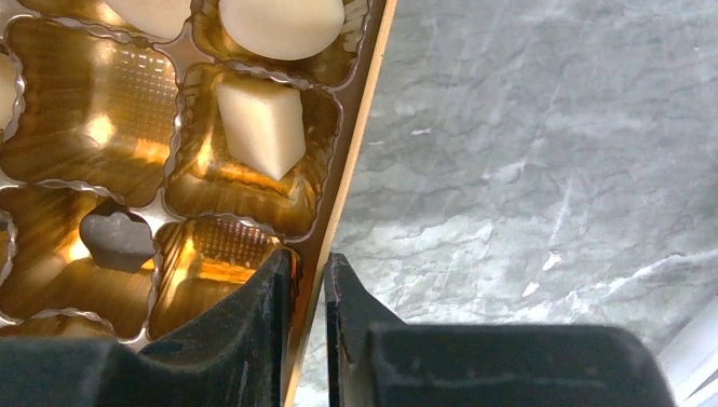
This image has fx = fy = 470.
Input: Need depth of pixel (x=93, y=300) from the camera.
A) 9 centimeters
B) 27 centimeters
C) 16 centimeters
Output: C
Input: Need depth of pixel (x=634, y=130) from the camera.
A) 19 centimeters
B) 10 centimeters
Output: A
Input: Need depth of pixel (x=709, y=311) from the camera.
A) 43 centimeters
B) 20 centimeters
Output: B
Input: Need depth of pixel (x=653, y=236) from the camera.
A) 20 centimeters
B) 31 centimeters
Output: A
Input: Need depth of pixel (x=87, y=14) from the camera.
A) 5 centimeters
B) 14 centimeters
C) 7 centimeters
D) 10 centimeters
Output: B
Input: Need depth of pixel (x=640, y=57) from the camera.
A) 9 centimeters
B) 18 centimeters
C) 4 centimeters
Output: B
